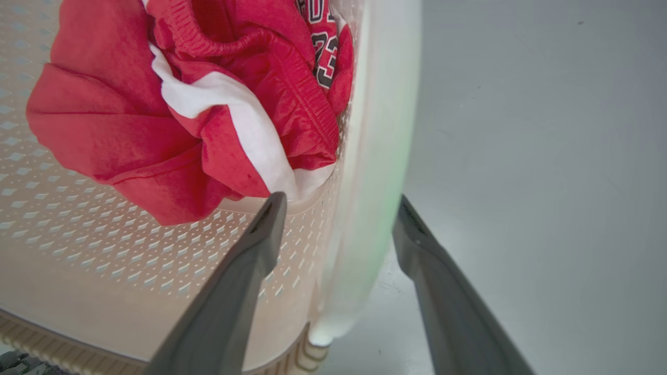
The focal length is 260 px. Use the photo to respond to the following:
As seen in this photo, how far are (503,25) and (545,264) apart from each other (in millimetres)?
224

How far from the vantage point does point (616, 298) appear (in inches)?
9.06

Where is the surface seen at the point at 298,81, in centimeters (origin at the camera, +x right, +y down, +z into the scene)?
(-2.3, -7.2, 18.0)

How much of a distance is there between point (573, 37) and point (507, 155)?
0.115 m

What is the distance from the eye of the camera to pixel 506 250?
240mm

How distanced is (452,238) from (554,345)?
168 millimetres

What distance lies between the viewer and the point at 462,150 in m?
0.253

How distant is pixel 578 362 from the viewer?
26.1 centimetres

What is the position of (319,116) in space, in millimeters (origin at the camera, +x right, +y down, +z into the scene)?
(-8, -48, 183)

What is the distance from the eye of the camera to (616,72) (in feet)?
0.714

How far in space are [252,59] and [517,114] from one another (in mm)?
240

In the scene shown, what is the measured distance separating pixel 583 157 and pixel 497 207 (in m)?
0.092

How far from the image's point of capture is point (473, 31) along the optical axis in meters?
0.228

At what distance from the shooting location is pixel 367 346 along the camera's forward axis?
0.275 meters

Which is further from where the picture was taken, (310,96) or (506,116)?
(506,116)

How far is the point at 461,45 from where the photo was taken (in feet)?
0.762

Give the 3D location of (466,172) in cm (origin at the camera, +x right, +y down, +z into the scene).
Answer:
(13.4, -1.2, 25.4)

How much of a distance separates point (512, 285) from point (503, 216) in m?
0.072

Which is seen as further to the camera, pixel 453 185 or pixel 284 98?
pixel 453 185

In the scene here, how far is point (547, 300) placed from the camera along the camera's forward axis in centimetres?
24.7

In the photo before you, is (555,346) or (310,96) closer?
(310,96)
